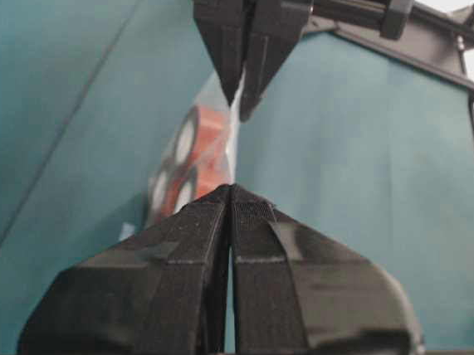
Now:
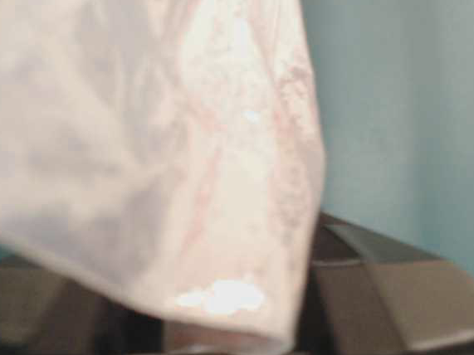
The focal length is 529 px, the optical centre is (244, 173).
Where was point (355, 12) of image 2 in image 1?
[283, 167]
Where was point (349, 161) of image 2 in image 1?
hidden
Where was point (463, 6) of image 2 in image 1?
[341, 175]
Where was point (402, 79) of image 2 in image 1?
[300, 205]
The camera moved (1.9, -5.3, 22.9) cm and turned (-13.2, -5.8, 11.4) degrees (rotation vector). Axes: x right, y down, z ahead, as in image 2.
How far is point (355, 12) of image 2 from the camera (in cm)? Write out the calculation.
Match in image 1: (283, 167)
Lens distortion: small
With the camera's turn undone = (283, 167) rotated by (13.2, 5.8, -11.4) degrees = (325, 29)
Shift in x = 325 - 355 = -30 px
Pixels from centre = 325 - 244 = 81 px
Depth = (focal length × move right - pixels from centre × move ahead) / shift = (529 × 1.9 - 81 × 22.9) / (-30) = (1005.1 - 1854.9) / (-30) = -849.8 / (-30) = 28.3 cm
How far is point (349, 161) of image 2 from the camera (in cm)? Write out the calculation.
Match in image 1: hidden, so can't triangulate
Depth by eye ≈ 23.7 cm
